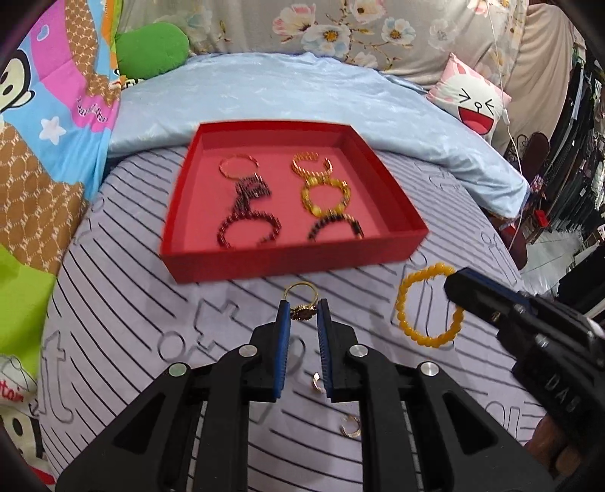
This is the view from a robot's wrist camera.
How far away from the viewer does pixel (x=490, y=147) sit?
0.655m
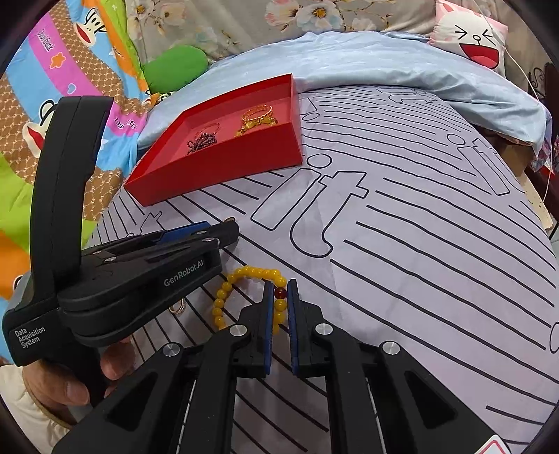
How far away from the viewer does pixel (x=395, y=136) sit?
0.204m
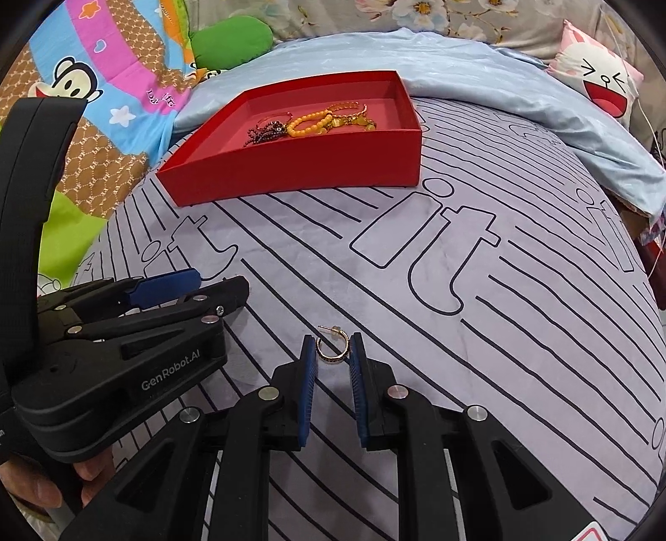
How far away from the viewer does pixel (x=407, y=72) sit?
0.320m
